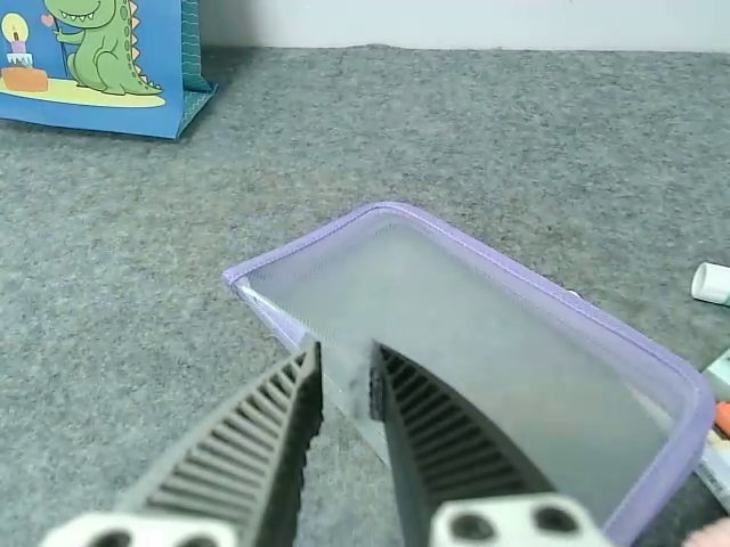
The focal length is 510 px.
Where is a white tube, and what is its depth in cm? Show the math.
Pixel: (711, 282)
Opposite edges: (709, 301), (716, 265)
Size in the image = √((716 − 709)² + (301 − 265)²) = 37 px
Real size ≈ 1.9 cm
Distance = focal length × real size / size in the image = 510 × 1.9 / 37 = 26.2 cm
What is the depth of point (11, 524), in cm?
23.3
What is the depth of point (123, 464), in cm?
24.7
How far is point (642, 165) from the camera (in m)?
0.348
